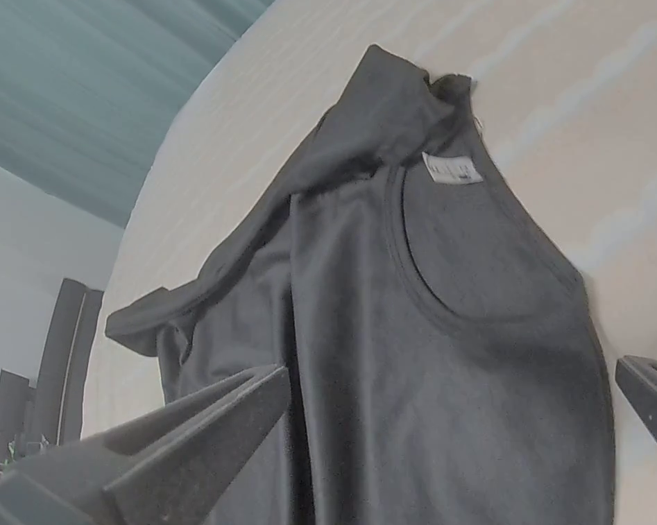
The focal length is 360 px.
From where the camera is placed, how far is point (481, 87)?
0.657ft

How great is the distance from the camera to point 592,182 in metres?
0.130

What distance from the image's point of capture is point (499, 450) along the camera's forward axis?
13.3cm

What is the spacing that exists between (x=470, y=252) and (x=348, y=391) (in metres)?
0.105

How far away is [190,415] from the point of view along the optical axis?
0.078 m

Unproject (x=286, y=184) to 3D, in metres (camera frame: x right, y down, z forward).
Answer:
(-0.036, -0.064, 0.305)

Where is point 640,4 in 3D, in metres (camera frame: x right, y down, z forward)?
(0.173, -0.147, 0.118)

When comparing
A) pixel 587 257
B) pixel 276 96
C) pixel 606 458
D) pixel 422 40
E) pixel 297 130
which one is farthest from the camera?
pixel 276 96

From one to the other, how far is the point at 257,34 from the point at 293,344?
3.182 feet

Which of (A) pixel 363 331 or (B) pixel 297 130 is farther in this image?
(B) pixel 297 130

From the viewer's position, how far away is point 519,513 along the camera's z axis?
0.387 feet

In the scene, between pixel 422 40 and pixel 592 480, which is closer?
pixel 592 480

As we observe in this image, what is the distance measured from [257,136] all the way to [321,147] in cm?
26.1

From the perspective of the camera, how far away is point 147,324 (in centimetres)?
38.8

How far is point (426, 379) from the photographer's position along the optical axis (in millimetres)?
171

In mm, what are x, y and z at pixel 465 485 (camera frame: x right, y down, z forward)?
(52, 99, 139)

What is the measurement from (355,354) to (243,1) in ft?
5.216

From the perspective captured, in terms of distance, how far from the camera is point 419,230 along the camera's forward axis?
0.202 meters

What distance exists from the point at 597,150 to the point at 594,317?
0.080 meters

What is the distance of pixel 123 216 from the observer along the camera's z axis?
2377mm

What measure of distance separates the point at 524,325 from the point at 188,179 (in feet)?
2.294

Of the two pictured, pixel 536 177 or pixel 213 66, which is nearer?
pixel 536 177

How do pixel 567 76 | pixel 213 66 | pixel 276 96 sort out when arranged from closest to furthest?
pixel 567 76 < pixel 276 96 < pixel 213 66
